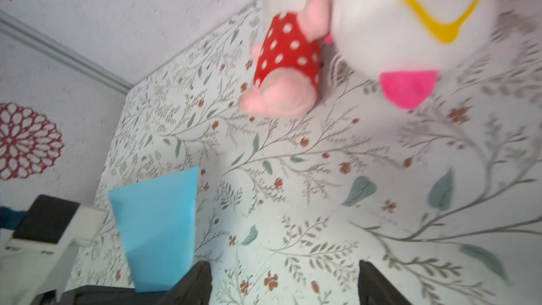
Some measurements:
> How much left-right adjustment before the fingers are lined up with the red spotted dress? (in m) Digits only. Positive means right.
0.005
> What forward distance along the gripper's pointing direction separates the fingertips from the light-blue paper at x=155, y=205? (in m) Digits only.
0.102
> Up-down offset from the TCP line to the red spotted dress, per the wrist camera? (in m) Digits only. Count down as positive.
-0.086
